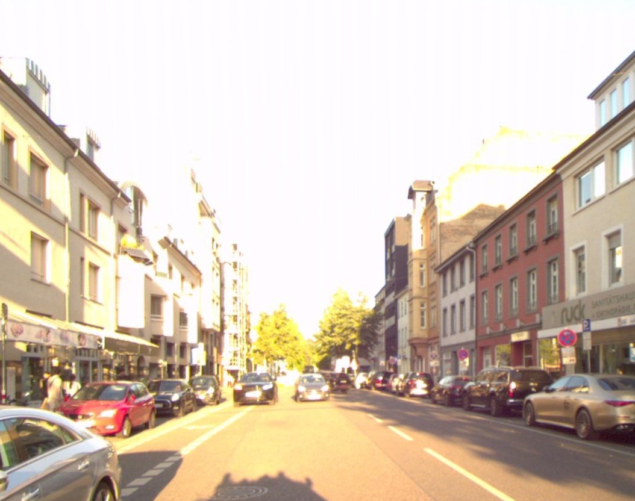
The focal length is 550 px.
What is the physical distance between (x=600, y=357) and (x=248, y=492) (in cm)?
1576

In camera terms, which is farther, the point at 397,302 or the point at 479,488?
the point at 397,302

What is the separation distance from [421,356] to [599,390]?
38.3 metres

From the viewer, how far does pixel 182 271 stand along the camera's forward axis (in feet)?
144

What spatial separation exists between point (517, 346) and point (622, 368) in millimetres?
6642

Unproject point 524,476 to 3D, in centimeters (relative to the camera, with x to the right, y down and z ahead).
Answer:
(312, 333, 746)

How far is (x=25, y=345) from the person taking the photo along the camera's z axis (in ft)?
63.1

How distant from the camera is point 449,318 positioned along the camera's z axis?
4042 centimetres

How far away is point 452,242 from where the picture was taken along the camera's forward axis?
144 feet

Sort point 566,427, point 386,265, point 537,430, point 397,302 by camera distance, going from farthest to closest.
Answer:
1. point 386,265
2. point 397,302
3. point 537,430
4. point 566,427

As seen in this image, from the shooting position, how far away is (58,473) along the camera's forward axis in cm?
416

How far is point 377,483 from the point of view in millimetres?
7224

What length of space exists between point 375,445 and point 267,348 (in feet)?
148

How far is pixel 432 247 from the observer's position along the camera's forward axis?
1858 inches

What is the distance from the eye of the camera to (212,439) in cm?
1357

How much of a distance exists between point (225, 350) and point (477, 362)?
36814 mm

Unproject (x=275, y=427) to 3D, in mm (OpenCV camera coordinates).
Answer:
(-1195, 5132, 15567)

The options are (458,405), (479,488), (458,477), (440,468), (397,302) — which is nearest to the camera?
(479,488)

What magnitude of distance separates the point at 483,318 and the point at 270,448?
79.0ft

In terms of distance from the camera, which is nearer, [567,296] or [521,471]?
[521,471]

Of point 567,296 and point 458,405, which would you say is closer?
point 567,296

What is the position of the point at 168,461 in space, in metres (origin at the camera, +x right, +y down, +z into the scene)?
(-2.86, 4.08, 10.44)

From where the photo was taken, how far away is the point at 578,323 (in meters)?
18.1
